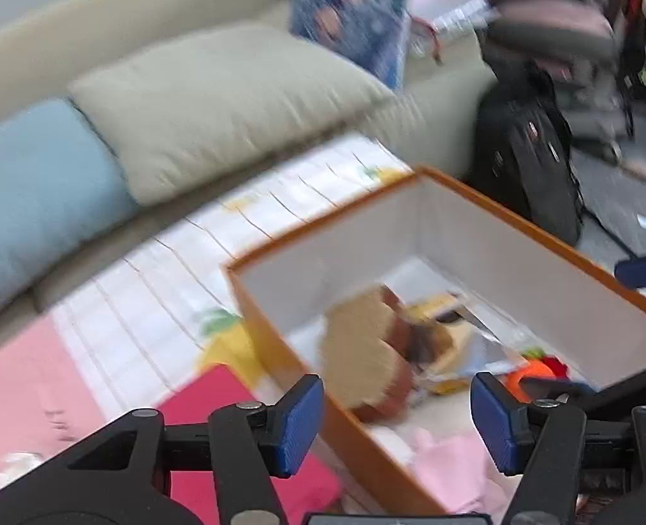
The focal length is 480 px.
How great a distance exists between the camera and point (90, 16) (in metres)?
1.001

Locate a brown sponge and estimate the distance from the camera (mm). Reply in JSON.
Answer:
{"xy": [362, 349], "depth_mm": 360}

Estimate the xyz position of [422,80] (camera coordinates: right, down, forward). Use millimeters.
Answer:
(189, -365, 888)

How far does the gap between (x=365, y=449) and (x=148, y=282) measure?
0.354 m

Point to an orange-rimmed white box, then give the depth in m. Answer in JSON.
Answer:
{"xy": [555, 244], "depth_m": 0.335}

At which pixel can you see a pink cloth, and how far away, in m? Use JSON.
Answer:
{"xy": [453, 467], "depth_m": 0.267}

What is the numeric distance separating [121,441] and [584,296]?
342 millimetres

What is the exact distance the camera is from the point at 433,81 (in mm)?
898

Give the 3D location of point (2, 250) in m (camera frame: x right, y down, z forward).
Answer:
(-0.403, -0.017, 0.495)

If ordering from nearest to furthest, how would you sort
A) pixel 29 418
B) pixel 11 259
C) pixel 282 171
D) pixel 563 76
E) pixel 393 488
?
pixel 393 488, pixel 29 418, pixel 11 259, pixel 282 171, pixel 563 76

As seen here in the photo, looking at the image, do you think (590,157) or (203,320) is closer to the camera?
(203,320)

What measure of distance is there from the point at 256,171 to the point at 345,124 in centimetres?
20.3

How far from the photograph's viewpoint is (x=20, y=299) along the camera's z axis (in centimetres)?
56.4

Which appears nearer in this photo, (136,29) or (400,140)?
(400,140)

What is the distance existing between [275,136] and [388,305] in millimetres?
373

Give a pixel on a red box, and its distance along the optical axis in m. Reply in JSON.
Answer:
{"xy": [215, 390], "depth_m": 0.275}

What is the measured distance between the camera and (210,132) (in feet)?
1.994

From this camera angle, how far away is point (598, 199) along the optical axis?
1171 mm

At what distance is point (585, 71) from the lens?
1727 mm

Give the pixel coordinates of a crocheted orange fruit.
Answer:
(527, 370)

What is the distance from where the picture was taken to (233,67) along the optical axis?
0.702 m

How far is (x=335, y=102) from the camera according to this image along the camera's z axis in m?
0.697
